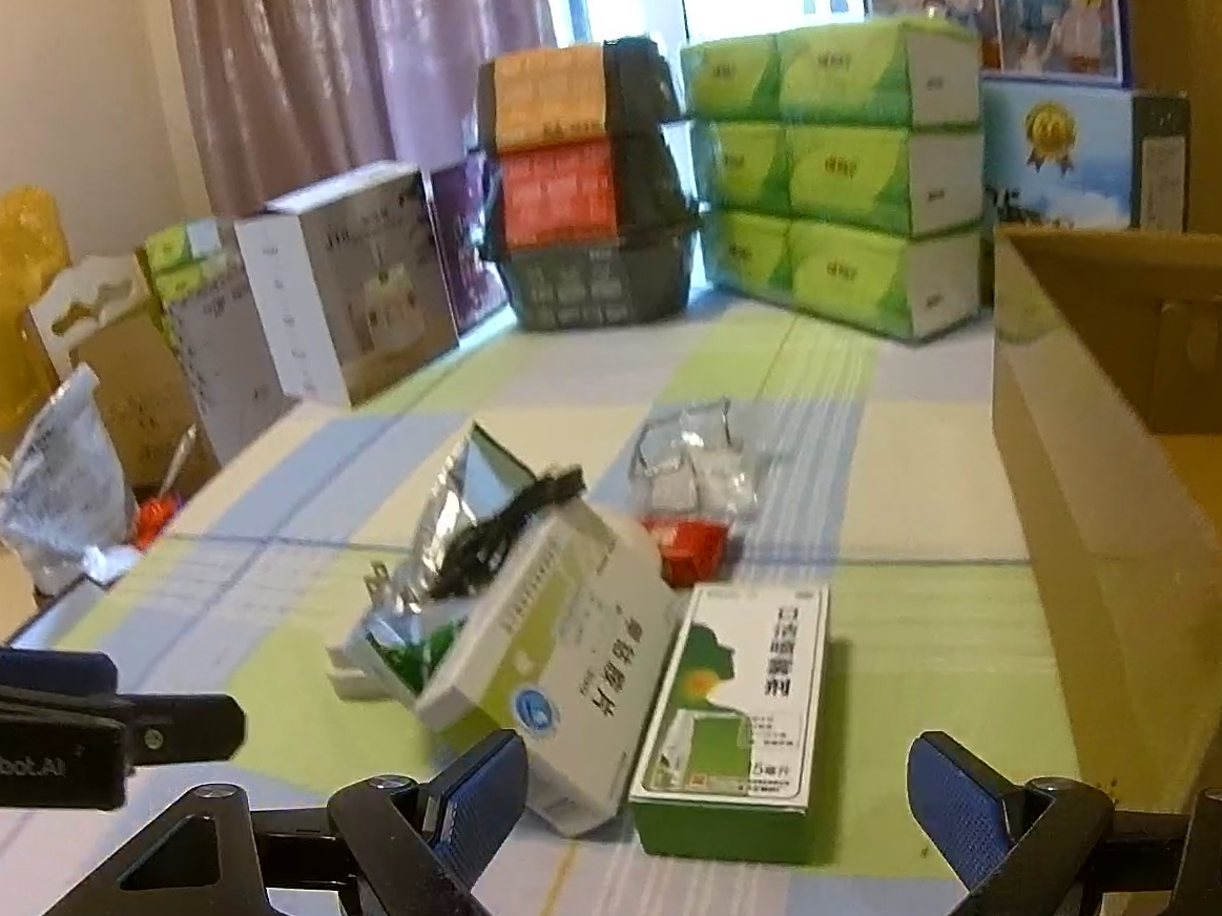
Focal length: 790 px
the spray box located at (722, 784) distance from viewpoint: 235 mm.
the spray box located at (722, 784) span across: 55 mm.
